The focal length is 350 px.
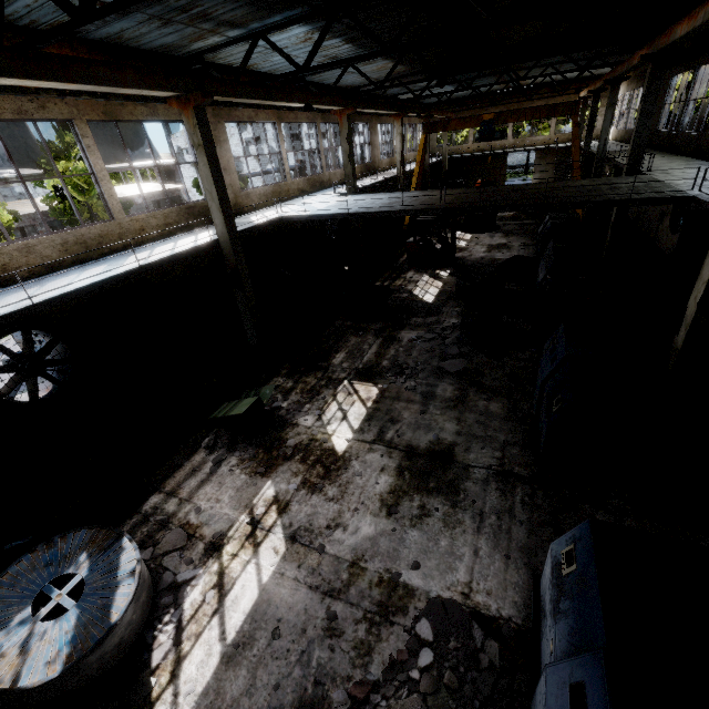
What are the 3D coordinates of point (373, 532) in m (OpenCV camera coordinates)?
(0.36, 3.26, 6.51)

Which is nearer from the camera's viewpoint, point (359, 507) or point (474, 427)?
point (359, 507)

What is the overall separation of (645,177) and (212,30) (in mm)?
15051

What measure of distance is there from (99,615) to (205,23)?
45.7 ft

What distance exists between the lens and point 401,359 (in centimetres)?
1156

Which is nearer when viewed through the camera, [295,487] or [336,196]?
[295,487]

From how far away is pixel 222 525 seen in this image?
6977mm

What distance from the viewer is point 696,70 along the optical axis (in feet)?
54.2

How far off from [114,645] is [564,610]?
234 inches

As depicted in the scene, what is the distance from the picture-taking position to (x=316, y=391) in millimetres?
10492

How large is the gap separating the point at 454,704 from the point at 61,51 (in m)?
15.8

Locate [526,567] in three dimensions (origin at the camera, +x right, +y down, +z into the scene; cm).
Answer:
(277, 343, 570)

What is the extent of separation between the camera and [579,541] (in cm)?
443

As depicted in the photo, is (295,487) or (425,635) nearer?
(425,635)

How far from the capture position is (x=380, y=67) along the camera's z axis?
18609 millimetres

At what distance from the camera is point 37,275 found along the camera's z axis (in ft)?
30.7

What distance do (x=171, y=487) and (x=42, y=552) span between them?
252 centimetres

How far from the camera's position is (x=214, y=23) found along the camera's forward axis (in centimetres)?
1010

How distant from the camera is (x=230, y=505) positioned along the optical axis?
7359mm

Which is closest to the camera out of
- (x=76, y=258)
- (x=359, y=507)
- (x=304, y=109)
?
(x=359, y=507)

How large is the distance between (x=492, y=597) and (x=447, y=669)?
1245 millimetres

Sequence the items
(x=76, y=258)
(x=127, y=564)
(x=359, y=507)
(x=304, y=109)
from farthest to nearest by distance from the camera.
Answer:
(x=304, y=109) → (x=76, y=258) → (x=359, y=507) → (x=127, y=564)

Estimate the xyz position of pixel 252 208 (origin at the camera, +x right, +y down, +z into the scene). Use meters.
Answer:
(-4.74, -6.74, 16.39)
